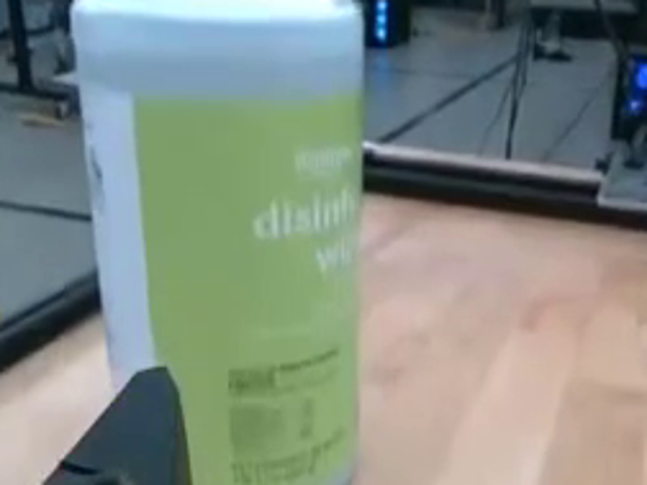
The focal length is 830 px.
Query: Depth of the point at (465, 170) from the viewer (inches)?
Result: 32
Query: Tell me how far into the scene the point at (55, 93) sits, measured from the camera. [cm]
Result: 471
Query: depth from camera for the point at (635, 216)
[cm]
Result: 70
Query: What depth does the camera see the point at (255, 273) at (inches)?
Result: 12
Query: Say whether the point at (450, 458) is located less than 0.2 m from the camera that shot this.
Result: No
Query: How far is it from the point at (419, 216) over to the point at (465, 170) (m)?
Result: 0.10
